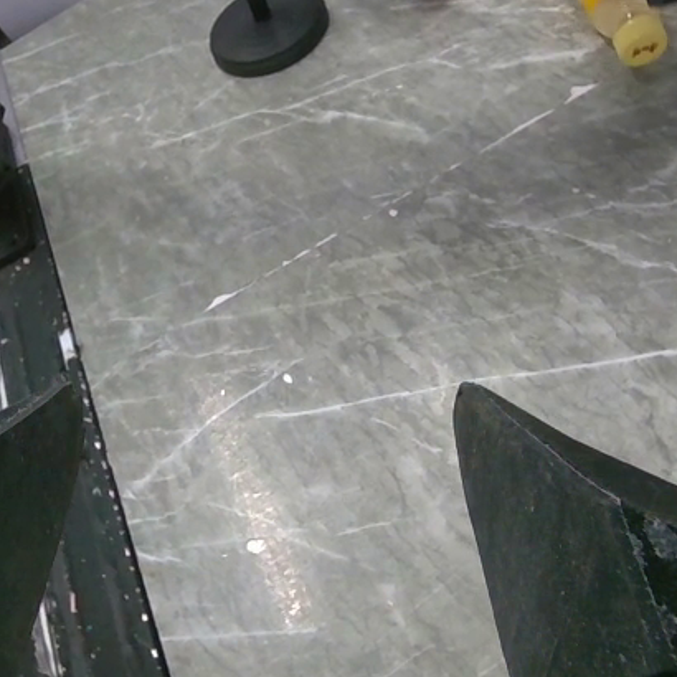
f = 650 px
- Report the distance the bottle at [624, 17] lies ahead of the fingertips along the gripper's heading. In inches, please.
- 14 in
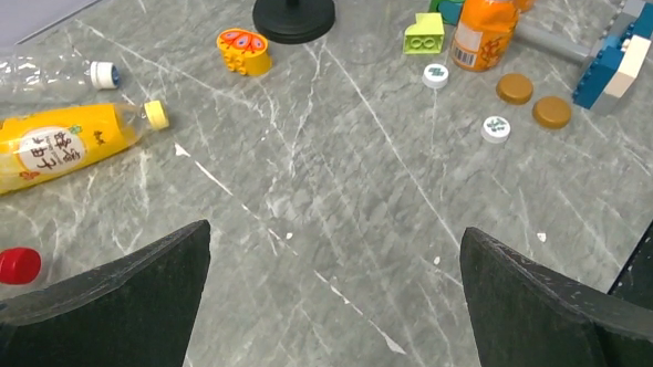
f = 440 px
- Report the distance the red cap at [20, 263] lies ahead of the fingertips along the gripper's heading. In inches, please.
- 4 in
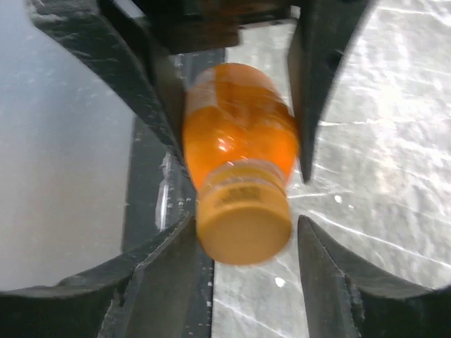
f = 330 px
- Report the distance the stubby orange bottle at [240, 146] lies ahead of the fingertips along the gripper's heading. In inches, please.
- 1 in
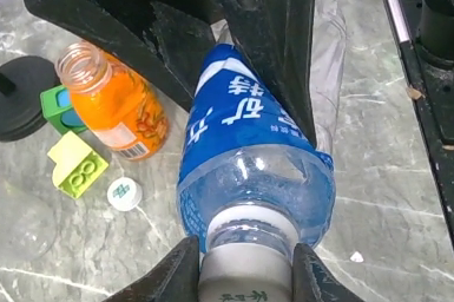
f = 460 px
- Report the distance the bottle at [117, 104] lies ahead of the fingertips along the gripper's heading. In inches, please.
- 9 in
